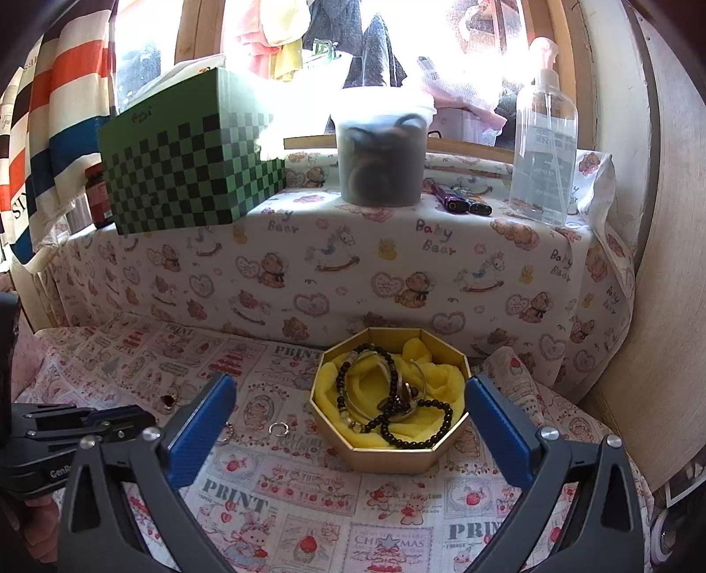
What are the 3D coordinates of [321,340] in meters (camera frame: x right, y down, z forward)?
(-0.032, 0.046, 0.288)

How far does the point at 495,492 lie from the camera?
13.6cm

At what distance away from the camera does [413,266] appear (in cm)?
22.6

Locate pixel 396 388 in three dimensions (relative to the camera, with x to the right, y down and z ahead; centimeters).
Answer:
(3.7, 7.3, 20.9)

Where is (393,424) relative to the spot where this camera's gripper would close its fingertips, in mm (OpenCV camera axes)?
(31, 58, 54)

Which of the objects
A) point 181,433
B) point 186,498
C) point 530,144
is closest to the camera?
point 181,433

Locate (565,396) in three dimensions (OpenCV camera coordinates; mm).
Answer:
(296, 136, 266)

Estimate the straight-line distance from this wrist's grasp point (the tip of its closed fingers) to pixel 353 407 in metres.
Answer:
0.086

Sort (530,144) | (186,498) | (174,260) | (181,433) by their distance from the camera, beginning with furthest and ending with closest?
(174,260)
(530,144)
(186,498)
(181,433)

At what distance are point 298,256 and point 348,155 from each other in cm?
10.0

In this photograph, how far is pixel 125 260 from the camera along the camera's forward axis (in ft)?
0.876

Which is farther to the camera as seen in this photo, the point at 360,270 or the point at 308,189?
the point at 308,189

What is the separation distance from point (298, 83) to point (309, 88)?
0.033m

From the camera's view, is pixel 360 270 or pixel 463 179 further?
pixel 463 179

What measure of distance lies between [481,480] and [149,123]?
0.391 metres

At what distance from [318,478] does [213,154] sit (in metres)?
0.253

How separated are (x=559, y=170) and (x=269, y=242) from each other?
0.298 meters

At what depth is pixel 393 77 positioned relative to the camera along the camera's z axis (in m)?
0.458

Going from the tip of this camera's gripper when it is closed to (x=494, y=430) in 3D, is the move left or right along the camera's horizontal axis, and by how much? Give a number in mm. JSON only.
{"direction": "right", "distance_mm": 49}

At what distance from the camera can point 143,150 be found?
0.532ft

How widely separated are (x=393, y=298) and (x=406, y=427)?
116mm

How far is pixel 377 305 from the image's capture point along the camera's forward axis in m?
0.251

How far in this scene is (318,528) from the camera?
0.418ft

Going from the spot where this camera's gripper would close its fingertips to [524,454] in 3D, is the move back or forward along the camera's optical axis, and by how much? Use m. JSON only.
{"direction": "back", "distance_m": 0.073}

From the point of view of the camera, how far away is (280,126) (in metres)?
0.258

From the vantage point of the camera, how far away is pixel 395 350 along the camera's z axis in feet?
0.813

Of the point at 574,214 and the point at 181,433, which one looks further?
the point at 574,214
